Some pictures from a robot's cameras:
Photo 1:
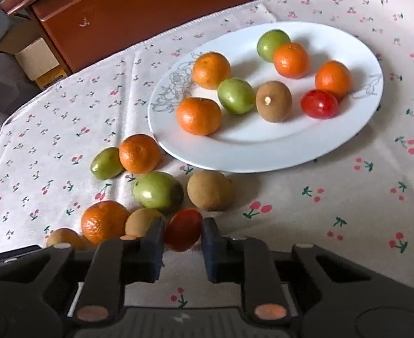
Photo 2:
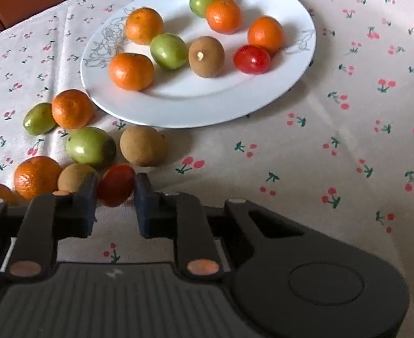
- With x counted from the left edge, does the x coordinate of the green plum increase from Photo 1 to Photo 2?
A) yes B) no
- B) no
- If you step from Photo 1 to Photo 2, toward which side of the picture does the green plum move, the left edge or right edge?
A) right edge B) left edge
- B) left edge
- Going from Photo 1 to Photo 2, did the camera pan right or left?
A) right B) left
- A) right
